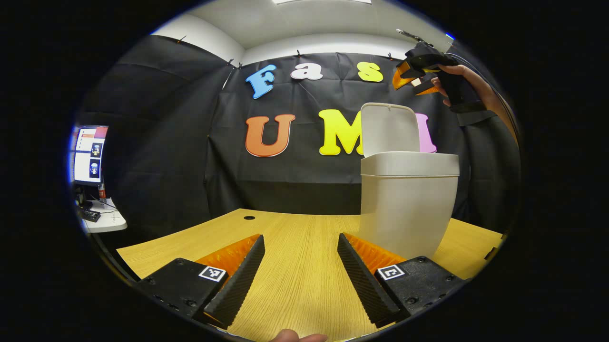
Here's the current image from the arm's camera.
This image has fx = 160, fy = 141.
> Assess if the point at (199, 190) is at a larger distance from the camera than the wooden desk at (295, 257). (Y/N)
Y.
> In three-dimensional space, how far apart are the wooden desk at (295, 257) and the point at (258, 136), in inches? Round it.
About 29 in apart.
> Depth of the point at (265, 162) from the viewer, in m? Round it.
The camera is 0.79 m from the point at (265, 162).
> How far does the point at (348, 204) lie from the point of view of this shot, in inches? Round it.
The point at (348, 204) sits about 28 in away.
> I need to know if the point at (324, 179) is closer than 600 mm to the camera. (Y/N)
N.
